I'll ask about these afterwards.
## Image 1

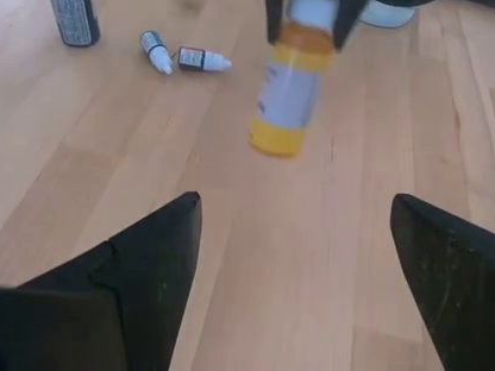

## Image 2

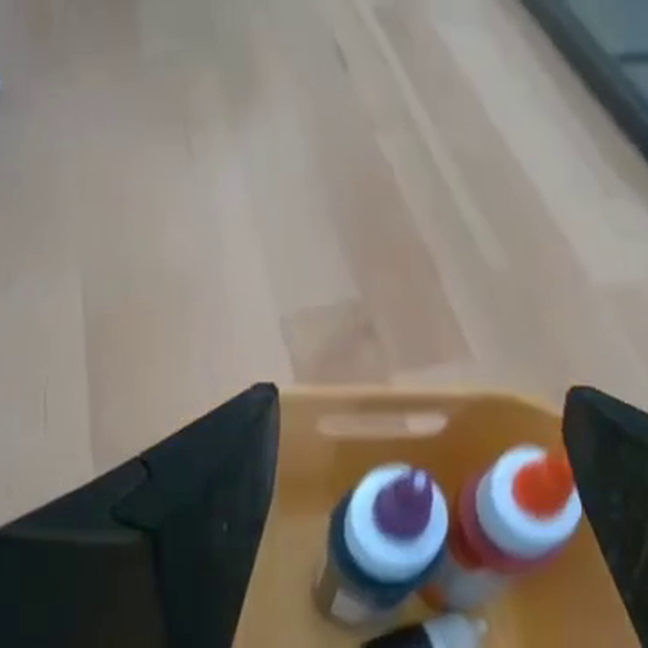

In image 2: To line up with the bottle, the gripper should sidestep right.
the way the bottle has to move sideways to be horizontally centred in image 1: right.
